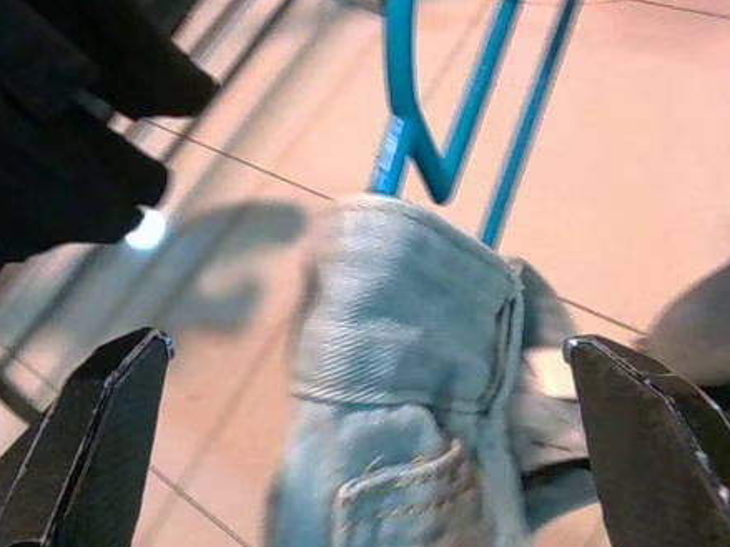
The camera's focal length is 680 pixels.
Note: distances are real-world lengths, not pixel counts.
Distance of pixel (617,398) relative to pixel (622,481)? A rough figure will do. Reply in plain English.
distance from pixel (622,481) to pixel (617,398) is roughly 12 millimetres
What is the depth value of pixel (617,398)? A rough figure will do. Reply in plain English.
From the lens, pixel (617,398) is about 102 millimetres away.
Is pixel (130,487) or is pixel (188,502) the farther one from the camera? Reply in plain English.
Of pixel (130,487) and pixel (188,502), the one farther from the camera is pixel (188,502).
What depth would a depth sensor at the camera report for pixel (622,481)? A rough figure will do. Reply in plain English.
The z-distance from the camera to pixel (622,481) is 100 millimetres.
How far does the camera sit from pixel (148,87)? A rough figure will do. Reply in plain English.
The image puts pixel (148,87) at a depth of 814 millimetres.
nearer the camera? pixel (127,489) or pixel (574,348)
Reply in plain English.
Between pixel (574,348) and pixel (127,489), the nearer to the camera turns out to be pixel (127,489).
